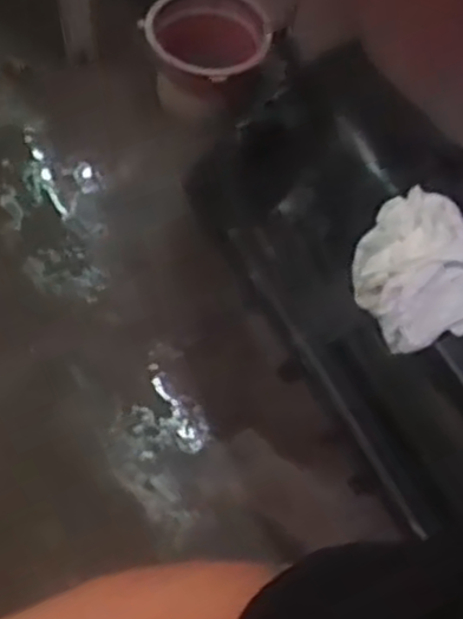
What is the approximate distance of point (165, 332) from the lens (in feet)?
5.998

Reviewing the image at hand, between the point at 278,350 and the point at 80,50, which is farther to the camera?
the point at 80,50

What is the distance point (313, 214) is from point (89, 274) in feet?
1.791

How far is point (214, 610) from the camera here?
1.434 ft

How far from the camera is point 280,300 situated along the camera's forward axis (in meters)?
1.408

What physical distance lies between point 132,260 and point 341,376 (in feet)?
1.983

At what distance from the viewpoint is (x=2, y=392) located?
61.29 inches

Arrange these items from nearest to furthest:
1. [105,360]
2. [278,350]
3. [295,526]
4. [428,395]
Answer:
1. [428,395]
2. [295,526]
3. [278,350]
4. [105,360]

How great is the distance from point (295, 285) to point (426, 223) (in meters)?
0.225

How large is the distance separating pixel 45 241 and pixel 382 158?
70.2 cm

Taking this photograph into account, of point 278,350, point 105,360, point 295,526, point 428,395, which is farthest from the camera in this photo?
point 105,360

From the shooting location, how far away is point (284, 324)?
1394 millimetres

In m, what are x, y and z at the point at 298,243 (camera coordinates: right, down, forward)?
(0.107, -0.104, 1.410)

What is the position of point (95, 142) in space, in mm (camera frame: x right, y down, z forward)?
(-325, -395, 2070)

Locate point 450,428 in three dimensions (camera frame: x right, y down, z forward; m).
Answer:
(0.315, 0.172, 1.256)

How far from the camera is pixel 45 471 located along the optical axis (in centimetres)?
153.0

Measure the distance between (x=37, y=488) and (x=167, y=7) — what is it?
1121 millimetres

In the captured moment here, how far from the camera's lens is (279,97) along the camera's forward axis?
5.477 ft

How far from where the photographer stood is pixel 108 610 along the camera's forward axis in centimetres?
44.4

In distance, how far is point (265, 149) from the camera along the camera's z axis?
1.732 meters

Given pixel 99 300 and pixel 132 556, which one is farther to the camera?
pixel 99 300

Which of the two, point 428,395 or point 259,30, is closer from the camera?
point 428,395

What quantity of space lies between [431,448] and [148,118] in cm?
104.4
